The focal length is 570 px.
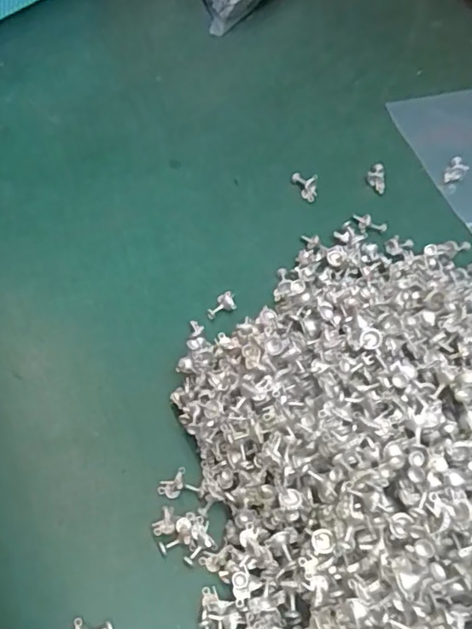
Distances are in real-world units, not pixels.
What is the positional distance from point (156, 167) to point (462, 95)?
0.753ft

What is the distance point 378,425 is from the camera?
23.0 cm

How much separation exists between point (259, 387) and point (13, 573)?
13.1 cm

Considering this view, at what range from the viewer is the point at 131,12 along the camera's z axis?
0.443m

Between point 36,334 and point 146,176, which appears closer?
point 36,334

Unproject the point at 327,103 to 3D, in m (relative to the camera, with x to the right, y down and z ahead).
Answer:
(0.060, -0.144, 0.423)

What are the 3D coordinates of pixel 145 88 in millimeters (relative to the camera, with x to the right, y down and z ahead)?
(-63, -149, 393)

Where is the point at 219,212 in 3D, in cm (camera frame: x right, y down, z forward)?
(-1.2, -5.9, 35.0)

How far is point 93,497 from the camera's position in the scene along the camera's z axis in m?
0.246

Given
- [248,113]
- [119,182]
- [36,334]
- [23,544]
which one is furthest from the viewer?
[248,113]

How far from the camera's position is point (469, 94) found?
1.456 feet

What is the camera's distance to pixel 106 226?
0.332m

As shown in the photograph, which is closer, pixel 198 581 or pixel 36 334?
pixel 198 581

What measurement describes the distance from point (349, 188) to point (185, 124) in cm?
11.3

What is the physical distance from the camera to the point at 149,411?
27.3cm

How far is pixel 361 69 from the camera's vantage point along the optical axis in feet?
1.464

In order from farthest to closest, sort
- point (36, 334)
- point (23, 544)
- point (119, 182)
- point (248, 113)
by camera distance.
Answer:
1. point (248, 113)
2. point (119, 182)
3. point (36, 334)
4. point (23, 544)

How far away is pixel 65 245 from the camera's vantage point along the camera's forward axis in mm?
318

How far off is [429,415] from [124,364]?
0.143m

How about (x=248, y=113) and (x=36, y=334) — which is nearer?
(x=36, y=334)

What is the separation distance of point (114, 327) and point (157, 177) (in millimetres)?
113

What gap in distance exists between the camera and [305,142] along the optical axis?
1.302 feet

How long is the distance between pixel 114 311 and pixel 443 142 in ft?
0.847
